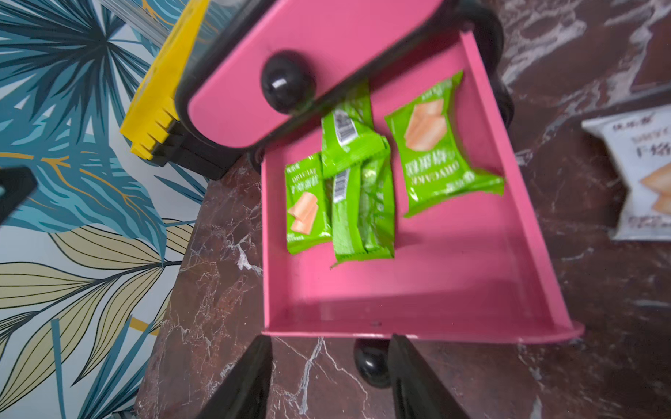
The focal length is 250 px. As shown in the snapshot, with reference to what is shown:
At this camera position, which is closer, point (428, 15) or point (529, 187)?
point (428, 15)

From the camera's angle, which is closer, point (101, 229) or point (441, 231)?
point (441, 231)

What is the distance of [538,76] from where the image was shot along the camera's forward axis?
20.6 cm

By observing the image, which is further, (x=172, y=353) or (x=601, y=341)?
(x=172, y=353)

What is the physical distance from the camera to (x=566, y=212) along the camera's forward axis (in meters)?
0.167

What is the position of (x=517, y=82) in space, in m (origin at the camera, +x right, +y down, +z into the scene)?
(0.155, -0.102, 0.214)

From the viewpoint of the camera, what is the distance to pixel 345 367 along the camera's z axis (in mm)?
221

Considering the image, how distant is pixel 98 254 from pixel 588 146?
27.69 inches

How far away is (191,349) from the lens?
377 millimetres

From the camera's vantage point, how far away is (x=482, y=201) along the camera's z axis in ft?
0.468

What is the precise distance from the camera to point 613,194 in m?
0.156

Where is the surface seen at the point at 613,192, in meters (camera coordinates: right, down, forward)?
(0.171, -0.010, 0.156)

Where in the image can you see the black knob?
(371, 364)

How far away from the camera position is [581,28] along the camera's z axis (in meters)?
0.198

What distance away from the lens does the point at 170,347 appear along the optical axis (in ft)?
1.367

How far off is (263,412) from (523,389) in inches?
6.12

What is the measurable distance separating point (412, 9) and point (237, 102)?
112 millimetres

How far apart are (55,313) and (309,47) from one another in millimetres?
605
